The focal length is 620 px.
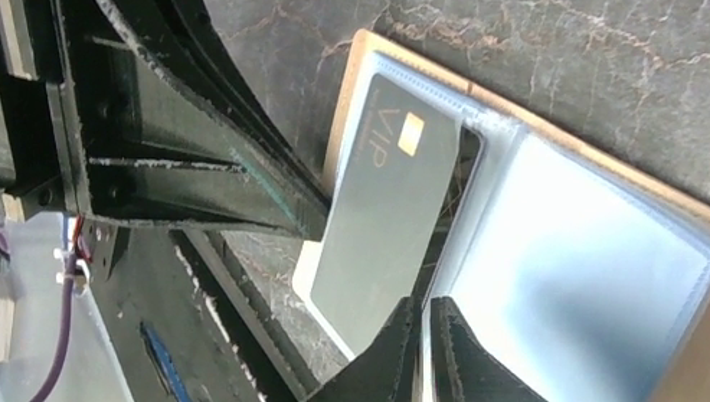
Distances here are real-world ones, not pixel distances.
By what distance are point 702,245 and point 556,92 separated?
58 millimetres

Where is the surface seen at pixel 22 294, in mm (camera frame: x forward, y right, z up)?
(712, -356, -103)

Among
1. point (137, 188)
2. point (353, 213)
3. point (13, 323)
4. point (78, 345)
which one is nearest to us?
point (353, 213)

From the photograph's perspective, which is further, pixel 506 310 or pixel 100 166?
pixel 100 166

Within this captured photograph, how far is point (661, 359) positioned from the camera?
0.382ft

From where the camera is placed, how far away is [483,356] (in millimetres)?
99

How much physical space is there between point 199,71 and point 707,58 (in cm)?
15.0

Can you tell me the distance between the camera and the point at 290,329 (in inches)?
10.19

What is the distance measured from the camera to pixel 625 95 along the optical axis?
0.139 metres

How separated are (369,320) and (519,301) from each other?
63 millimetres

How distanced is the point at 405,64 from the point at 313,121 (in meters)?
0.063

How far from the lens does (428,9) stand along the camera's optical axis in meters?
0.196

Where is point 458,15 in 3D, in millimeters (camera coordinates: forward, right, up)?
(185, 31, 55)

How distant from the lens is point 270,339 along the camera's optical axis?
0.281 meters

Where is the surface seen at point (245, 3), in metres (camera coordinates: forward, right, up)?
(0.299, -0.049, 0.090)

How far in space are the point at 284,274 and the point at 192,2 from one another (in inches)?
4.31

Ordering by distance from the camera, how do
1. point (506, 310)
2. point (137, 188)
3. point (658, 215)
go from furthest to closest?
point (137, 188) → point (506, 310) → point (658, 215)

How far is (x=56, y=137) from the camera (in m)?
0.213

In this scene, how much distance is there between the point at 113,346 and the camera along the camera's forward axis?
1.431ft

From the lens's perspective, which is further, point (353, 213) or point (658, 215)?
point (353, 213)

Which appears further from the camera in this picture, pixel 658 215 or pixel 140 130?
pixel 140 130

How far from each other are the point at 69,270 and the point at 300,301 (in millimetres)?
354

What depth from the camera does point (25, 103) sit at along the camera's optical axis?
20.7 cm
